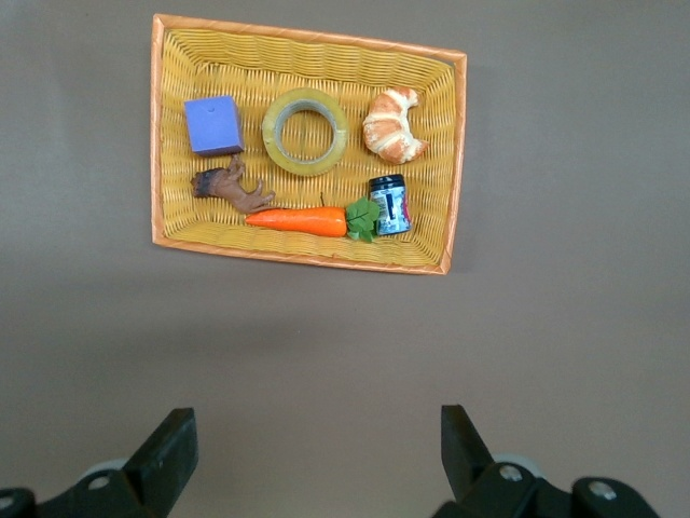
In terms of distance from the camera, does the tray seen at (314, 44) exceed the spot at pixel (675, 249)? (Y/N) N
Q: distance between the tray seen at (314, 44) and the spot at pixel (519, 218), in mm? 375
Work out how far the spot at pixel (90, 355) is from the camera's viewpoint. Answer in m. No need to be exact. 0.61
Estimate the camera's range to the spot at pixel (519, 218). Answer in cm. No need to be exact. 62
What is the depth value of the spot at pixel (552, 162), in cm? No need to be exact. 61
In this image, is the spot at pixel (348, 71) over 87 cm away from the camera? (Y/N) N
